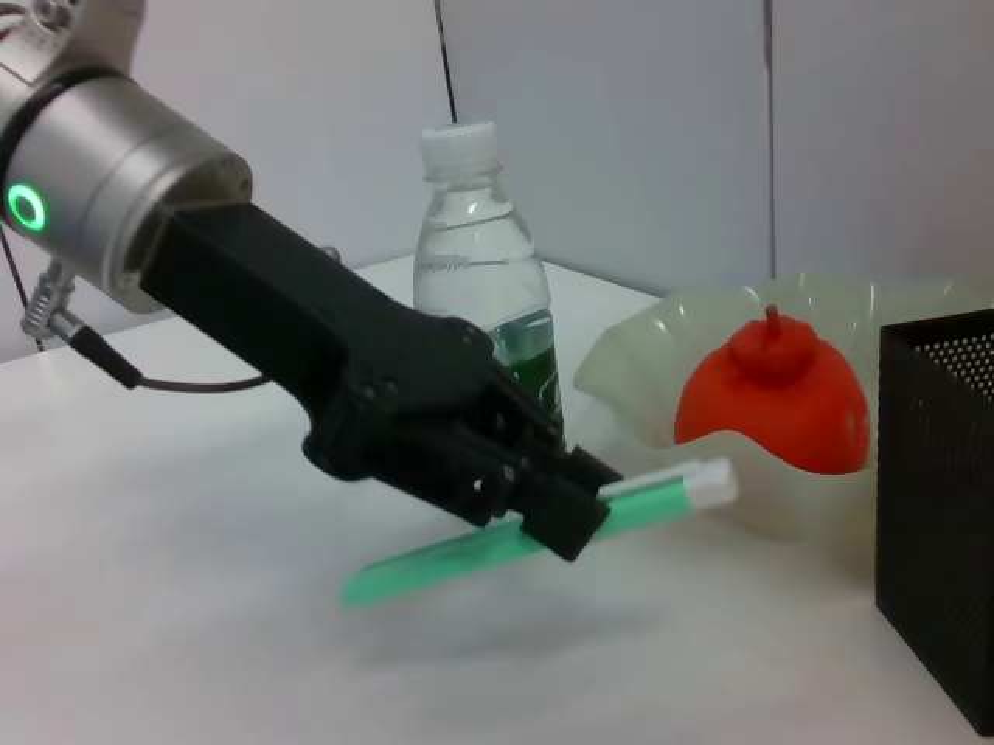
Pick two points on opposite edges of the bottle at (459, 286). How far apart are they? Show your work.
True size ≈ 5.7 cm
Opposite edges: (413, 291), (545, 277)
Size in pixels = sqrt((545 - 413)^2 + (291 - 277)^2) = 133 px
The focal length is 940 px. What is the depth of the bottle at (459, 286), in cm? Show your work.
Depth = focal length * true size / size in pixels = 940 * 5.7 / 133 = 40.3 cm
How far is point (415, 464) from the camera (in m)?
0.278
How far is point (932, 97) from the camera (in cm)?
47.6
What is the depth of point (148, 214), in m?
0.280
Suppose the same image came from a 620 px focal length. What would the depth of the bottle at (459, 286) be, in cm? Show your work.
Depth = focal length * true size / size in pixels = 620 * 5.7 / 133 = 26.6 cm
